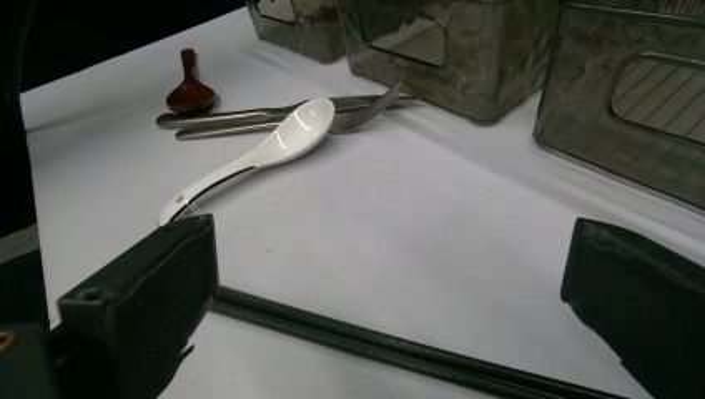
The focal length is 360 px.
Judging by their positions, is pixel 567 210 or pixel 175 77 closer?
pixel 567 210

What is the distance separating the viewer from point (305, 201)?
0.707 feet

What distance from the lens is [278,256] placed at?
0.189 meters

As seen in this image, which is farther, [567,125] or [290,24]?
[290,24]

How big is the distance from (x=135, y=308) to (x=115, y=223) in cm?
21.1

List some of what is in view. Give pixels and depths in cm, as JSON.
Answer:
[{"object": "black chopstick", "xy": [374, 341], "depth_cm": 14.6}]

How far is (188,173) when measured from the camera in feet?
0.854

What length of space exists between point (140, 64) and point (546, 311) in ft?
1.694

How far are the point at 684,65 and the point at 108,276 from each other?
194 millimetres

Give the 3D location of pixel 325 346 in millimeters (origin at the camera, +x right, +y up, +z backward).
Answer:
(-11, -61, -150)

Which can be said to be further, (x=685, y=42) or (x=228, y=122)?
(x=228, y=122)

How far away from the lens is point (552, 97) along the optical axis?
7.31 inches

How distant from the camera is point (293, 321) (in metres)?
0.159

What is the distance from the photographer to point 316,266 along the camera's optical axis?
7.08 inches

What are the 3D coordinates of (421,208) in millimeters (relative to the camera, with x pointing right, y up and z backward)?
(37, -5, -193)

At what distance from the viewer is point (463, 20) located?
0.653 feet

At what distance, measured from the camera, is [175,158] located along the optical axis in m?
0.279

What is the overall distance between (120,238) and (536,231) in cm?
23.8
